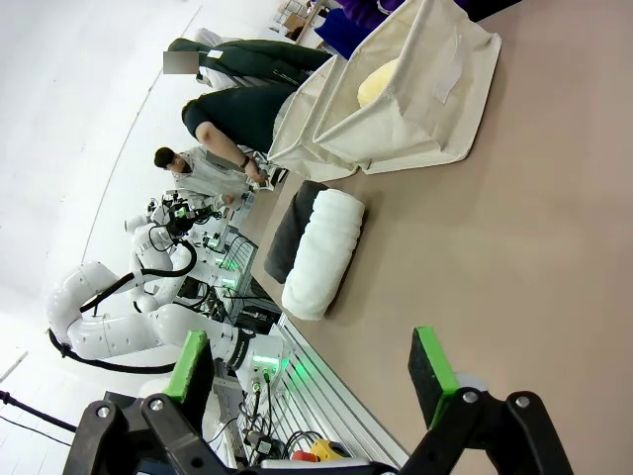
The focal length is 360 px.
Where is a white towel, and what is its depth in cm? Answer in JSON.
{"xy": [332, 230], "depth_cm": 55.2}
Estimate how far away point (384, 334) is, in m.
0.43
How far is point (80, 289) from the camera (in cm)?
87.0
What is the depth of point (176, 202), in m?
1.07
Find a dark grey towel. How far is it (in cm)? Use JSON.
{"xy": [280, 259], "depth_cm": 70.9}
